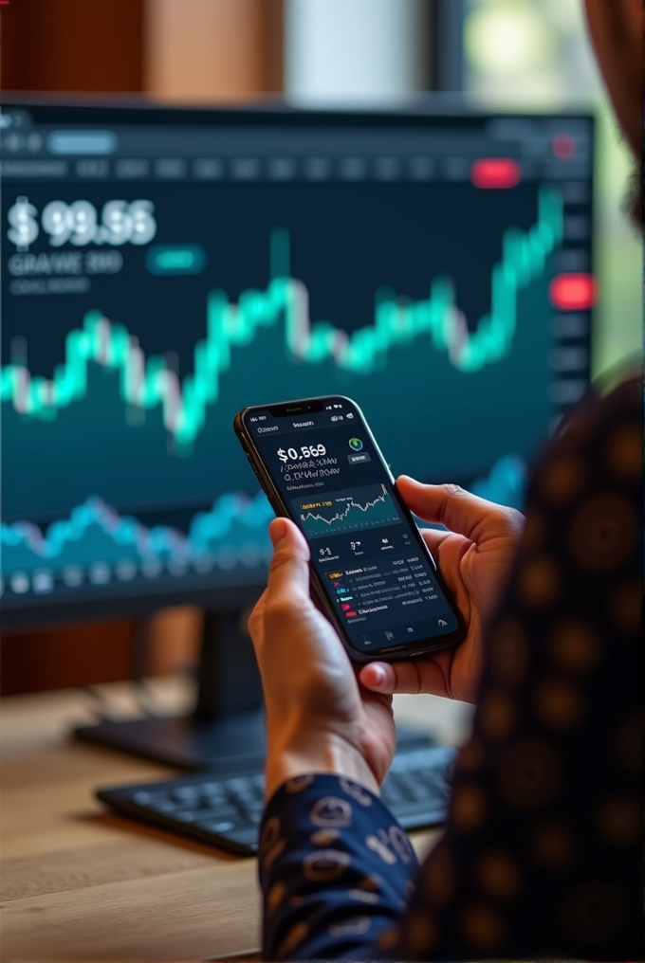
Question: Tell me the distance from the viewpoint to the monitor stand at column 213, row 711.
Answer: 5.2ft.

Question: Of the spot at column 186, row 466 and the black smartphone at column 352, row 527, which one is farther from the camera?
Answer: The spot at column 186, row 466.

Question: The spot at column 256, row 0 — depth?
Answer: 6.7ft.

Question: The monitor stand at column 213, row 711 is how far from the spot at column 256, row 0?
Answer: 2.4ft.

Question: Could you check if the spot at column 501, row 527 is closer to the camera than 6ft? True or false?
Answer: True.

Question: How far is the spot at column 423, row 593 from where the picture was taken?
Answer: 4.1ft.

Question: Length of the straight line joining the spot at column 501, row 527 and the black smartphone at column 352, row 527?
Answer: 0.3ft.

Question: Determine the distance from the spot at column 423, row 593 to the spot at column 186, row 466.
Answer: 1.0ft.

